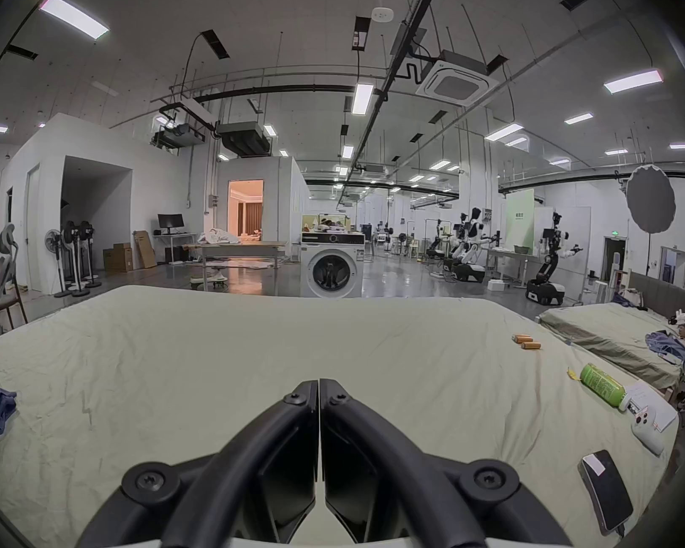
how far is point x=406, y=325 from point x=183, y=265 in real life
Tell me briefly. Straight-line distance, point x=183, y=265 to point x=406, y=325: 5.87 m.
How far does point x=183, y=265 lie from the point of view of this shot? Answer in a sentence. Along the camera's viewing axis, point x=183, y=265 is 4.99 m out.
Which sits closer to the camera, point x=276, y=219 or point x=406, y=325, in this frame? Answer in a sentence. Checking point x=276, y=219 against point x=406, y=325, the one with less depth is point x=406, y=325.
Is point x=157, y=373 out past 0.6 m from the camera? No
